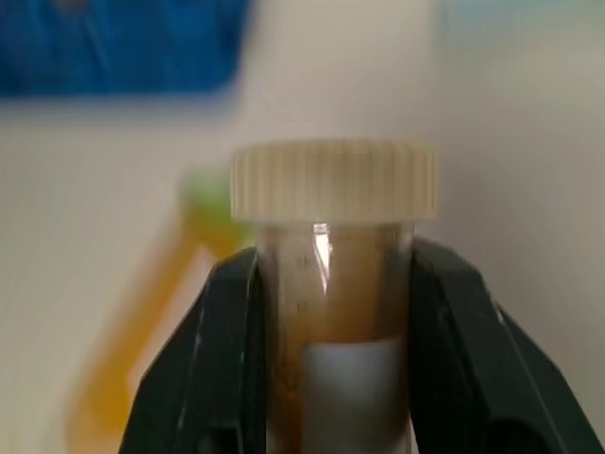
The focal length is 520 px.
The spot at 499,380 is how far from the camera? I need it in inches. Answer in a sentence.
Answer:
The estimated depth of the spot at 499,380 from the camera is 2.5 in.
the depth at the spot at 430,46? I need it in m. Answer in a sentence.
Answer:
From the lens, the spot at 430,46 is about 0.271 m away.
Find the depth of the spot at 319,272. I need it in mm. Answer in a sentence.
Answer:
The range from the camera to the spot at 319,272 is 79 mm.
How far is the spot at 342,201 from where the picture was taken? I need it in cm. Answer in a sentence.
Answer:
The spot at 342,201 is at a depth of 7.7 cm.
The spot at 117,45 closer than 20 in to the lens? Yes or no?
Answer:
Yes
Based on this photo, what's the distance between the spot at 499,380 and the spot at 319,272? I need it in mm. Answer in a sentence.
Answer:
The Euclidean distance from the spot at 499,380 to the spot at 319,272 measures 29 mm.
